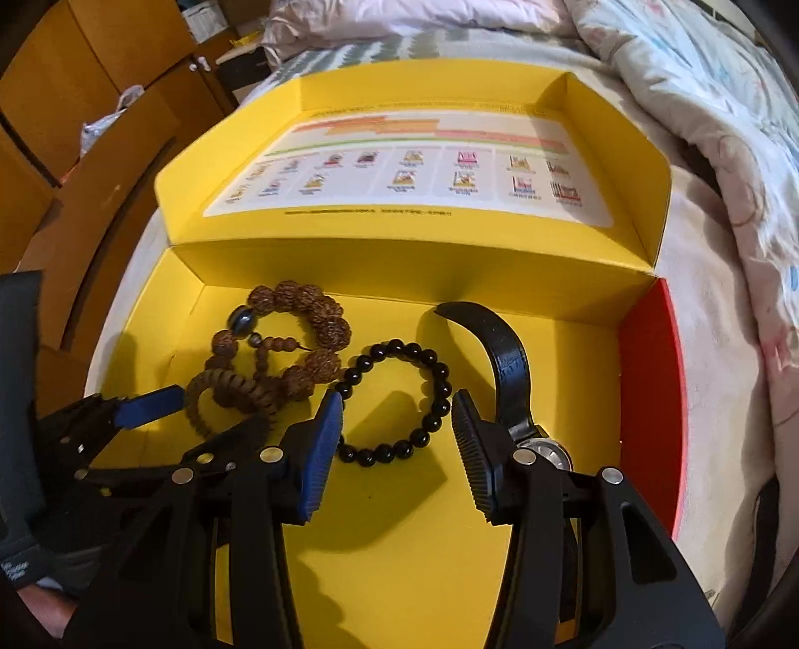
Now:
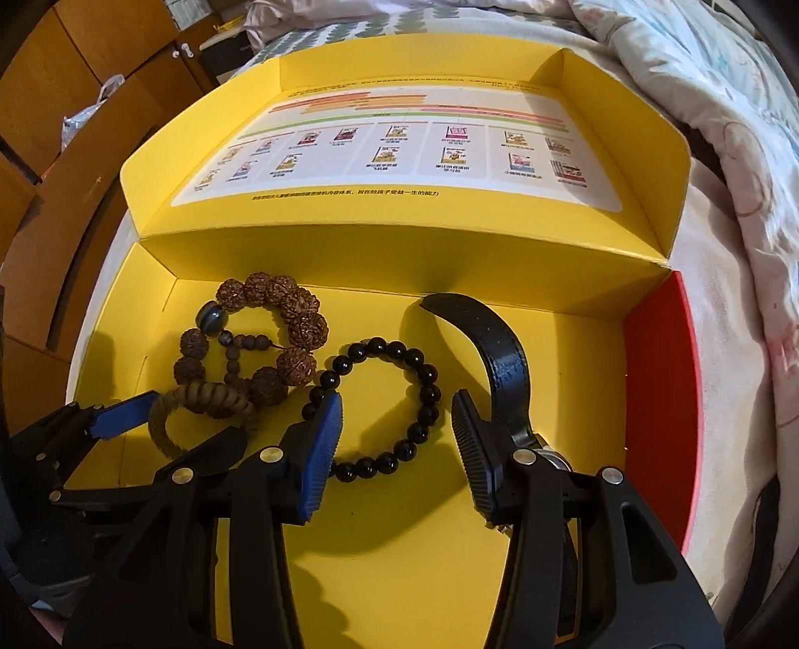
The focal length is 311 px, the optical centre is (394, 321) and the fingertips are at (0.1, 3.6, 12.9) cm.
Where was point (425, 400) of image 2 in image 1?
[438, 393]
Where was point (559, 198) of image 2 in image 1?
[557, 217]
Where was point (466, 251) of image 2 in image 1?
[475, 264]
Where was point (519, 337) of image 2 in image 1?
[521, 339]
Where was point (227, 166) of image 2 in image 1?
[256, 182]
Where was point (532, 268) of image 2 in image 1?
[532, 279]
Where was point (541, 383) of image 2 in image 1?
[541, 379]
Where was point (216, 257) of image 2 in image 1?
[245, 265]
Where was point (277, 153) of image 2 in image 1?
[304, 172]
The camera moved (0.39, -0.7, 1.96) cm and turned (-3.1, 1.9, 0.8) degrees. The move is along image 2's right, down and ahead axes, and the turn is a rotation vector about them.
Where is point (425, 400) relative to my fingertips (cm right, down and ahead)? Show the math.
Same point in image 1: (438, 393)
Lens distortion: small
Without the rotation = (438, 393) rotated by (3.1, -1.9, -0.8) degrees = (428, 375)
Shift in y = 375 - 400 = -25 px
Pixels from centre = 375 - 321 = 54 px
Depth = (focal length × move down - pixels from centre × move ahead) / shift = (311 × (-0.7) - 54 × 1.96) / (-25) = (-217.7 - 105.84) / (-25) = -323.54 / (-25) = 12.9 cm
Right of the camera = (x - centre x) × depth / focal length = (425 - 394) × 12.9 / 311 = 1.3 cm
Down from the camera = (y - centre y) × depth / focal length = (400 - 321) × 12.9 / 311 = 3.3 cm
Offset = (right, down, depth) - fingertips = (1.3, 3.3, 12.9) - (0.1, 3.6, 12.9) = (1.2, -0.3, 0.0) cm
Between the fingers? yes
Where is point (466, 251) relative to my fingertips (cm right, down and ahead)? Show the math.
Same point in image 1: (475, 264)
Lens distortion: small
Without the rotation = (475, 264) rotated by (3.1, -1.9, -0.8) degrees = (464, 246)
Shift in y = 246 - 251 = -5 px, too small to triangulate
Depth ≈ 12.7 cm
Right of the camera ≈ 3.0 cm
Down from the camera ≈ -3.0 cm
Offset = (right, down, depth) - fingertips = (3.0, -3.0, 12.7) - (0.1, 3.6, 12.9) = (2.9, -6.6, -0.2) cm
Between the fingers? no
